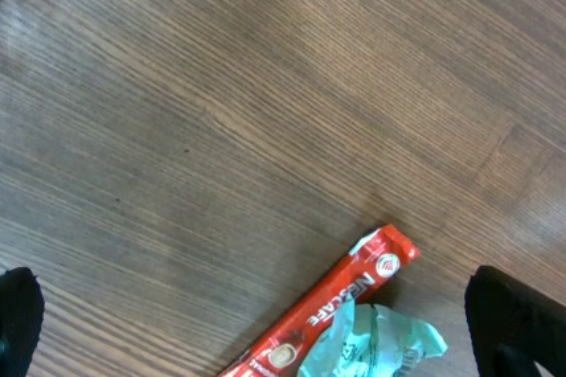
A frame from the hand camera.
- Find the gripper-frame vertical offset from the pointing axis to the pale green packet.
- Down by 12.2 cm
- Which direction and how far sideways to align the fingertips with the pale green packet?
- Right by 6.2 cm
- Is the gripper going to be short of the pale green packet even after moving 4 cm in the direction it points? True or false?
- True
